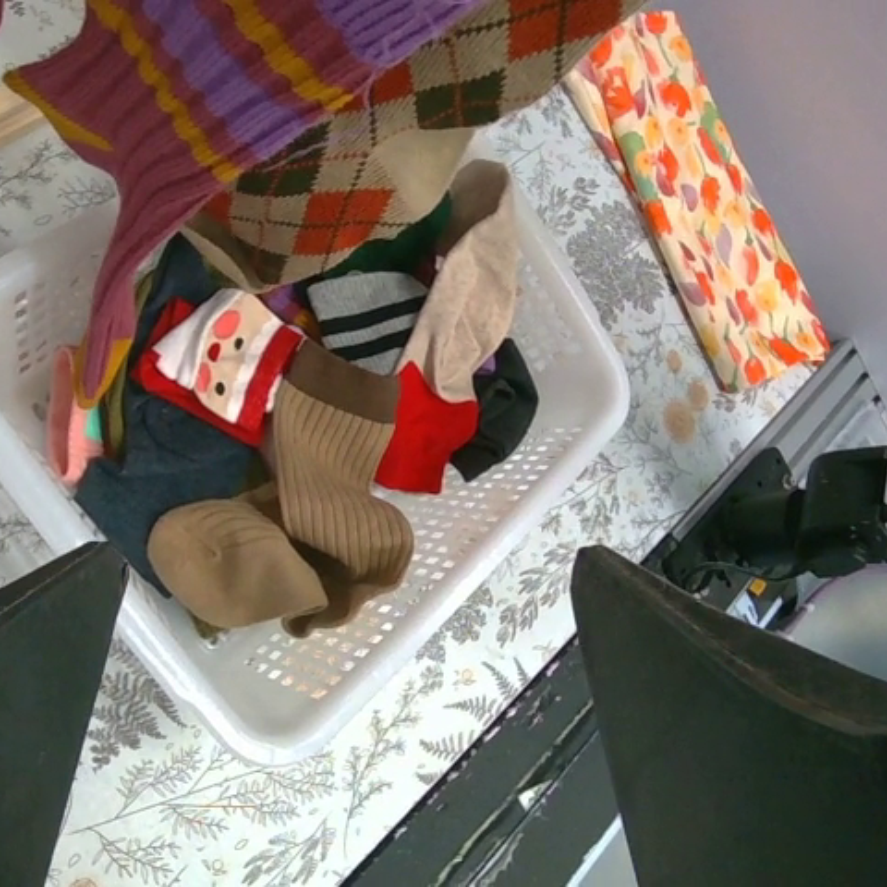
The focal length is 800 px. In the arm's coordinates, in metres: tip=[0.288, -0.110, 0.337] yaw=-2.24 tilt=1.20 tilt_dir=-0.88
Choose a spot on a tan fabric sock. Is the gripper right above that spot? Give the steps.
Tan fabric sock: pixel (470, 305)
Spot straight below the gripper: (64, 631)
Error right in the picture ≈ 0.214 m
Error up in the picture ≈ 0.205 m
Picture right, in the arm's axes = (cos(yaw), sin(yaw)) = (cos(-2.24), sin(-2.24)) = (-0.620, -0.784)
Picture up, in the arm's axes = (-sin(yaw), cos(yaw)) = (0.784, -0.620)
Move = error right × picture right + error up × picture up = 0.214 × (-0.620, -0.784) + 0.205 × (0.784, -0.620) = (0.028, -0.295) m
Goal = tip + move = (0.288, -0.110) + (0.028, -0.295) = (0.316, -0.405) m
Length of the move = √(0.028² + (-0.295)²) = 0.296 m
Lined up (within 0.02 m)? 0.296 ≥ 0.02, so no
